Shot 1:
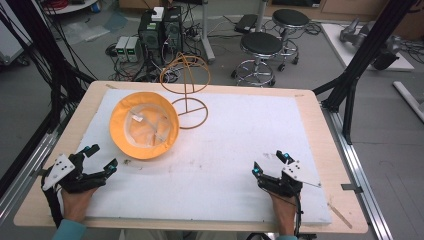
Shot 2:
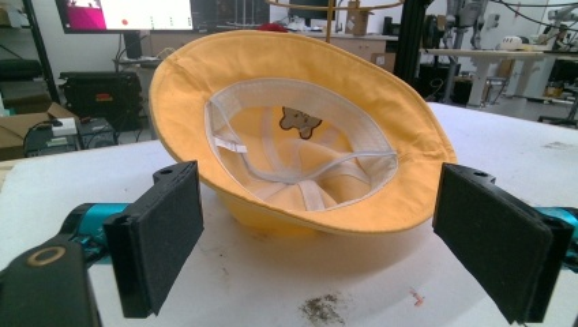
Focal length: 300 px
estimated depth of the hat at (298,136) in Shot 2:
325 mm.
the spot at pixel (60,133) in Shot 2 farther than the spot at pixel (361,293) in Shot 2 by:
1117 mm.
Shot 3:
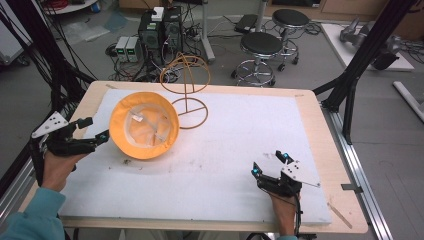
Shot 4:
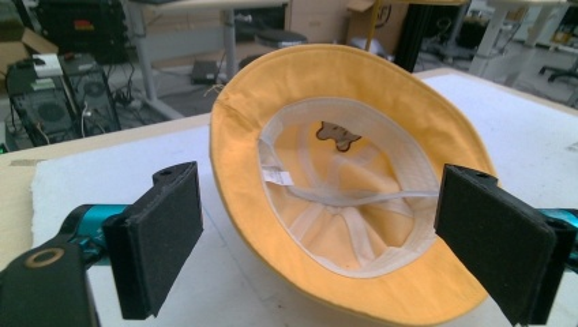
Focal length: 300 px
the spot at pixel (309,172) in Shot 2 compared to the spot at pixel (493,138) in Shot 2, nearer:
The spot at pixel (309,172) in Shot 2.
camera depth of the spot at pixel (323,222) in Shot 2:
148 mm.
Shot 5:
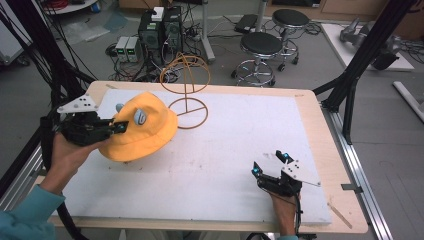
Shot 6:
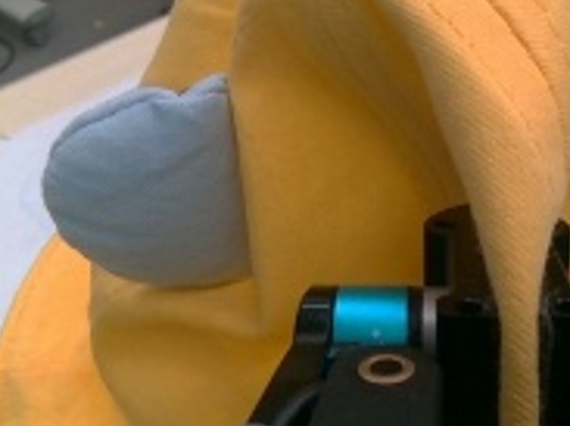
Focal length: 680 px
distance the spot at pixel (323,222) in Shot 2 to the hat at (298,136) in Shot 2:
186 mm.
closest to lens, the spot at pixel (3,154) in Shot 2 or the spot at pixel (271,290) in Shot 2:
The spot at pixel (271,290) in Shot 2.
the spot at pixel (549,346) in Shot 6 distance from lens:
81 mm.
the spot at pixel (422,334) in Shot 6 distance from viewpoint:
84 mm.
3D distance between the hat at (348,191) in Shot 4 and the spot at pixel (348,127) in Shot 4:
62 mm.
